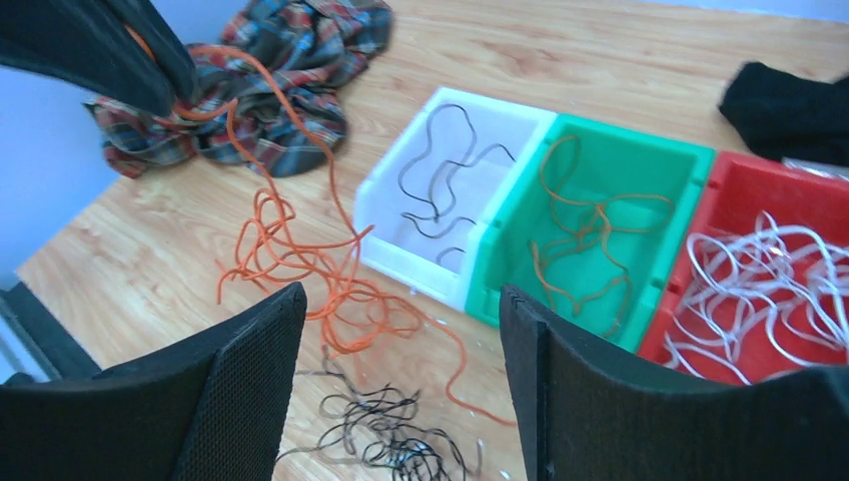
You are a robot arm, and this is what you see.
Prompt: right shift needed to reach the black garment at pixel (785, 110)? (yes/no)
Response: yes

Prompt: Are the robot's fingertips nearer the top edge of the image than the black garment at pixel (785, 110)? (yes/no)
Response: No.

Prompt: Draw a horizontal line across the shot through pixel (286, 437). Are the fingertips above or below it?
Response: In the shot, the fingertips are above pixel (286, 437).

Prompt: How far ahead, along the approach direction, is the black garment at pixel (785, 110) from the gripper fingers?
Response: Around 0.22 m to go.

